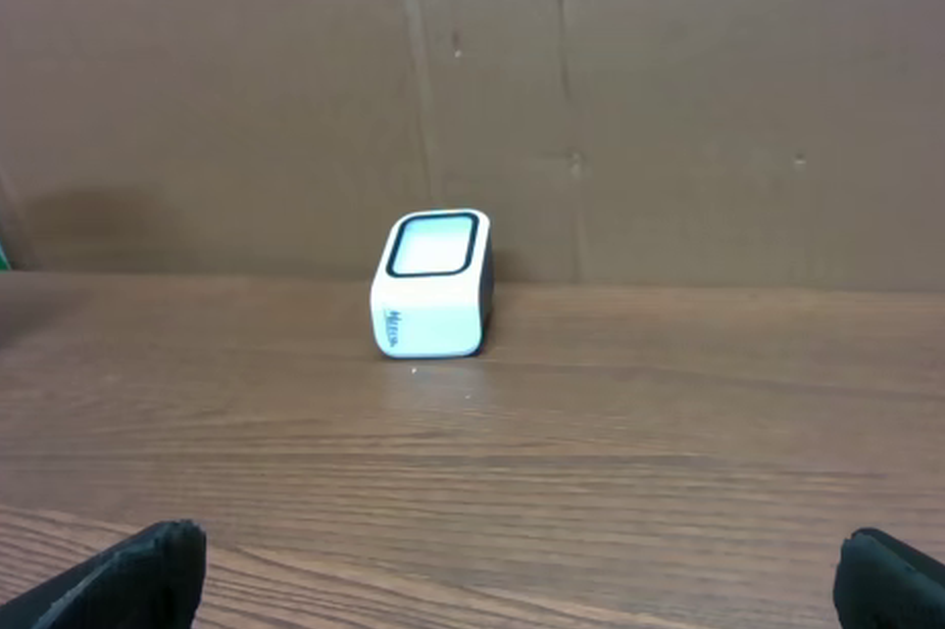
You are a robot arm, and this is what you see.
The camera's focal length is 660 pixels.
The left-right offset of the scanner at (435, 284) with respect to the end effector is 7.2 cm left.
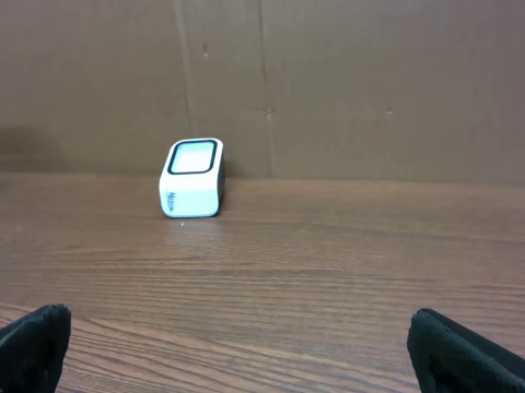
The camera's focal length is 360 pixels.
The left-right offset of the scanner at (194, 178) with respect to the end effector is 7.2 cm left.
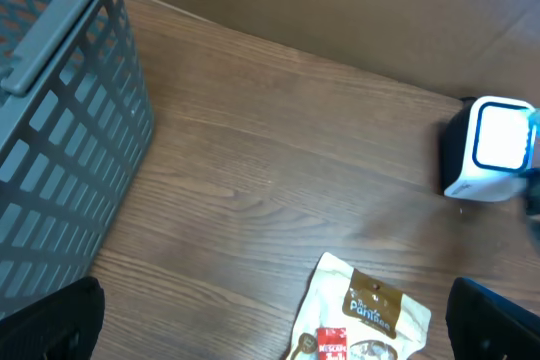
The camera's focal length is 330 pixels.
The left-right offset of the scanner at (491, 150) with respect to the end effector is 27.7 cm right.
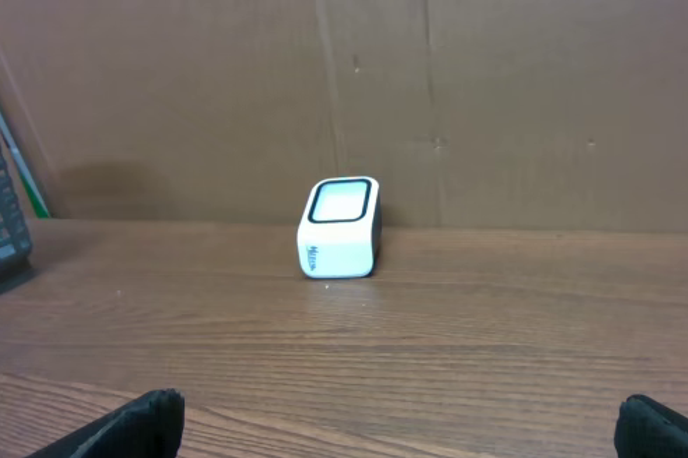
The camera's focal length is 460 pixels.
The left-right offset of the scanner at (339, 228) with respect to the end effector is 7.5 cm left.
